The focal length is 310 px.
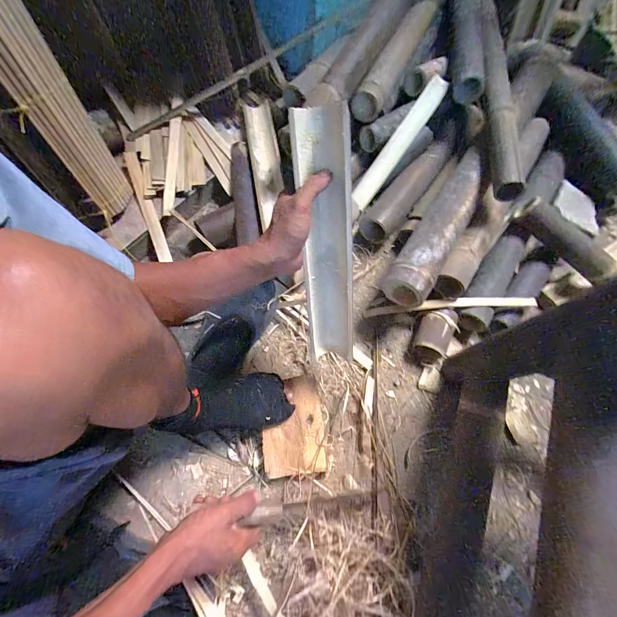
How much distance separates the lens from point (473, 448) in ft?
1.695

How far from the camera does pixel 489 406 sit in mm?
498

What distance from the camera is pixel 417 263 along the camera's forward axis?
0.563 m

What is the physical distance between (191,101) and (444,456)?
0.915m

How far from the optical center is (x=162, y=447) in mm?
549

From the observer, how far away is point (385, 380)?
63.4 centimetres

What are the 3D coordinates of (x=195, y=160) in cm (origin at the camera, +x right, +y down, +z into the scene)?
(-25.8, -33.7, 69.8)

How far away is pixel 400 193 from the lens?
0.715 metres

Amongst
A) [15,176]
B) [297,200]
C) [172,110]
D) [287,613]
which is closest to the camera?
[15,176]

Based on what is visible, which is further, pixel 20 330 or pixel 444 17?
pixel 444 17

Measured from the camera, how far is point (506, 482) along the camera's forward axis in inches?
22.23

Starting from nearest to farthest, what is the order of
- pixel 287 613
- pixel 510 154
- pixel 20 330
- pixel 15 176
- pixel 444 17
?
pixel 20 330, pixel 15 176, pixel 287 613, pixel 510 154, pixel 444 17

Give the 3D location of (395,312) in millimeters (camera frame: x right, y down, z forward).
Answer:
(185, 9, 655)

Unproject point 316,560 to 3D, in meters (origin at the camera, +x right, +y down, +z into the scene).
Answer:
(0.012, 0.374, 0.455)

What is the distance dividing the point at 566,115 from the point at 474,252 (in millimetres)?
487

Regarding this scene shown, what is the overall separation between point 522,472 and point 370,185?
672mm

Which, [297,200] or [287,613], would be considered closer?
[297,200]

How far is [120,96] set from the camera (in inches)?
27.14

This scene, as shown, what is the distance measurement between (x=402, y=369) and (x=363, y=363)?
83 mm

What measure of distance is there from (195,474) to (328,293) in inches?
15.68

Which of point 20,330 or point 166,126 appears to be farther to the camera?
point 166,126

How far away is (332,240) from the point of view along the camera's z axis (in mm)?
433

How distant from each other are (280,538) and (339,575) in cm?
11.8
